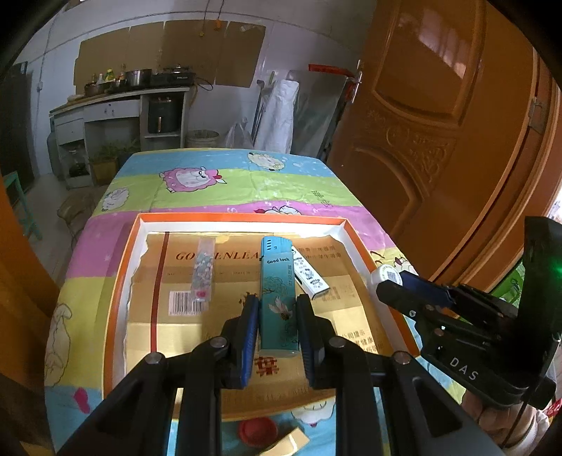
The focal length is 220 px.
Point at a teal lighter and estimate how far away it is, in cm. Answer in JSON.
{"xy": [278, 315], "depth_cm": 11.5}
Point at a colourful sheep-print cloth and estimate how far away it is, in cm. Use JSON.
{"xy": [190, 179], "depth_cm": 37.2}
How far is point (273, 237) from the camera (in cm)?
15.2
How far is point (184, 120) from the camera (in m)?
1.263
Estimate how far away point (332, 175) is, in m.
0.542
